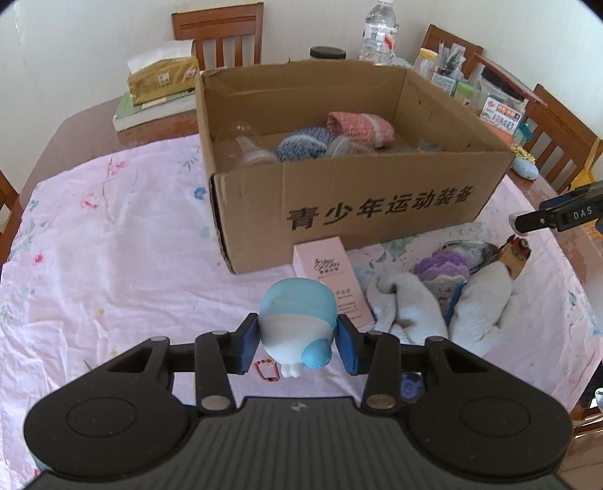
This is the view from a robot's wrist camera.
<question>What's the distance to the rounded blue-and-white plastic figure toy near (296, 320) from the camera position? No need to be exact.</question>
<answer>0.13 m</answer>
<question>Which one is less deep in the scene, the pink floral tablecloth near (112, 245) or the spot at (411, 92)?</question>
<answer>the pink floral tablecloth near (112, 245)</answer>
<question>Along the optical axis, what's the offset from the spot at (348, 158) to the spot at (334, 13)? No need to be exact.</question>
<answer>0.78 m</answer>
<question>Based on this photo, what's the distance between the rounded blue-and-white plastic figure toy near (296, 320) and the spot at (225, 158)? No need to be exact.</question>
<answer>0.26 m</answer>
<question>how far is the pink floral tablecloth near (112, 245) from the spot at (180, 389) in real life
No need to be exact.</question>
<answer>0.16 m</answer>
<question>Check whether the distance from the camera to the spot at (180, 389) exceeds 0.1 m.</question>
<answer>yes</answer>
<question>Could you work out the distance between the spot at (334, 13) and the spot at (411, 92)? No need to be exact.</question>
<answer>1.08 m</answer>
